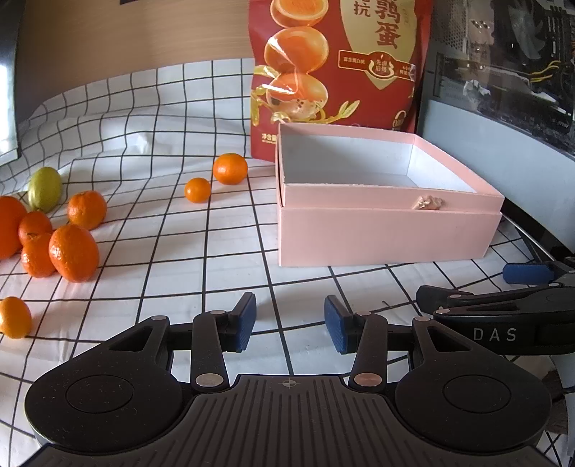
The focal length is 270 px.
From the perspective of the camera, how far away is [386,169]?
14.03 inches

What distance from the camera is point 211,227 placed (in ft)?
0.807

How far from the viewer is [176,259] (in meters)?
0.206

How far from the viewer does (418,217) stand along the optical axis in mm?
178

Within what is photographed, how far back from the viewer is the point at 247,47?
0.351m

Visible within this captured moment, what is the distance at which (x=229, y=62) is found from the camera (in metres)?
0.356

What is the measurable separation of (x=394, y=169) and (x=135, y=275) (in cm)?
34.5

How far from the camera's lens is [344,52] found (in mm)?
285

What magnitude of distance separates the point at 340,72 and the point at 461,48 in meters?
0.220

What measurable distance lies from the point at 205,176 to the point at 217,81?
0.555ft

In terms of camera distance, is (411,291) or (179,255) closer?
(411,291)

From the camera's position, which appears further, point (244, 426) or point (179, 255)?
point (179, 255)

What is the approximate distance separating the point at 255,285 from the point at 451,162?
0.249 meters

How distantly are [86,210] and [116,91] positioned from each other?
0.263 m

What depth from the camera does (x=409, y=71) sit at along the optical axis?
29.6 centimetres

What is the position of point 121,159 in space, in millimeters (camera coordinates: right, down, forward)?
(-239, -112, 322)

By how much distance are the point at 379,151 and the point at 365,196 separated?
0.687 feet

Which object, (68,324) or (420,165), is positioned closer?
(68,324)

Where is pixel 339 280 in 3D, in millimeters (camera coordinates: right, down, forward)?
(37, 31, 193)

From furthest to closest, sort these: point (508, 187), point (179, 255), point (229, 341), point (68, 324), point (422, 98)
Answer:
point (422, 98), point (508, 187), point (179, 255), point (68, 324), point (229, 341)

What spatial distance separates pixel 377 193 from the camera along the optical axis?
168mm

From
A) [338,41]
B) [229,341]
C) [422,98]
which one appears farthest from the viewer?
[422,98]

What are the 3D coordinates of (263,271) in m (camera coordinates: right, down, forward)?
(-0.018, 0.025, 0.199)
